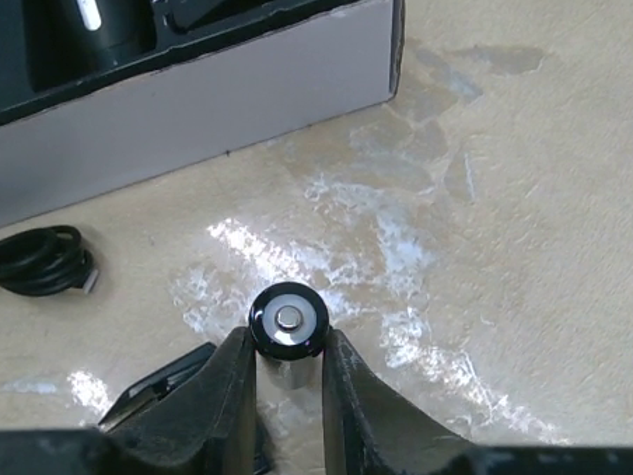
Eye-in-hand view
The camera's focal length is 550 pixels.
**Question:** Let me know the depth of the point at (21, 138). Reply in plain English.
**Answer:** Measured from the camera, the point at (21, 138) is 0.177 metres away.

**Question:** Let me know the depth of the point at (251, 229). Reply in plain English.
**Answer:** Measured from the camera, the point at (251, 229) is 0.214 metres away.

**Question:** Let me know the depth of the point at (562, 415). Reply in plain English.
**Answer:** Measured from the camera, the point at (562, 415) is 0.181 metres away.

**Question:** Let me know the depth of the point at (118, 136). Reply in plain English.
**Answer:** Measured from the camera, the point at (118, 136) is 0.193 metres away.

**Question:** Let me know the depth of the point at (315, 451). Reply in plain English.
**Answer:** Measured from the camera, the point at (315, 451) is 0.186 metres away.

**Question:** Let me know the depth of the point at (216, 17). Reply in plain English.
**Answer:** Measured from the camera, the point at (216, 17) is 0.188 metres away.

